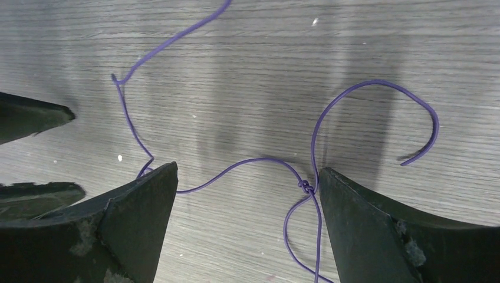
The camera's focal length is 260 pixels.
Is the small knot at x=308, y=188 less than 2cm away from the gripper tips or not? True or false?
false

